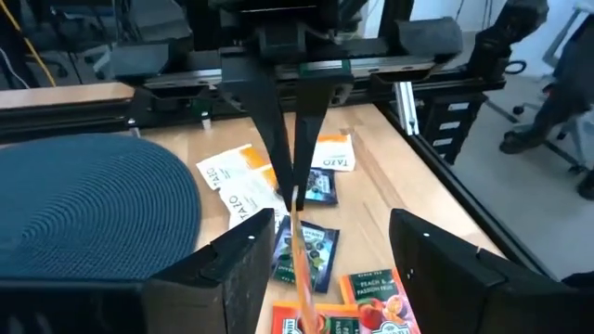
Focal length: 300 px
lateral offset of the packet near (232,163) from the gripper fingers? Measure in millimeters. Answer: 102 to the left
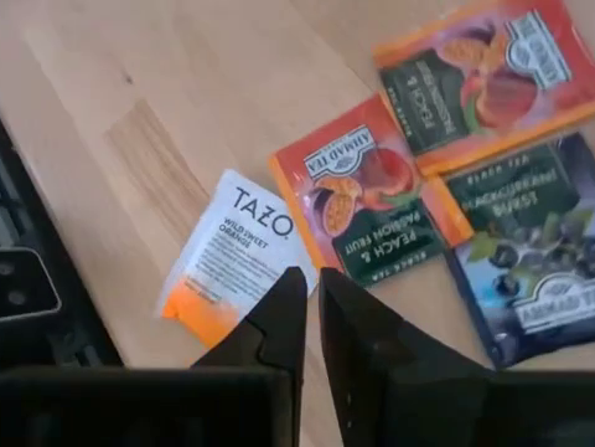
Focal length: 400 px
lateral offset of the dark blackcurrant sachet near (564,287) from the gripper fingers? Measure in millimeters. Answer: 97 to the right
